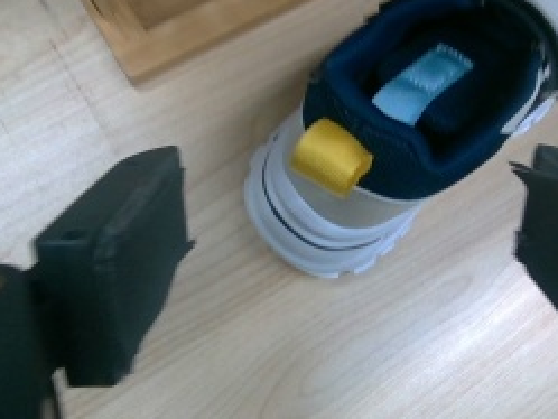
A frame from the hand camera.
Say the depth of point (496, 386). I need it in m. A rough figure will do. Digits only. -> 0.23
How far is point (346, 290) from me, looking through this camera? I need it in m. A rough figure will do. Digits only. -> 0.24
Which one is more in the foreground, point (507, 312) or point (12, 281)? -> point (12, 281)
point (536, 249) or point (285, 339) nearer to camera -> point (536, 249)
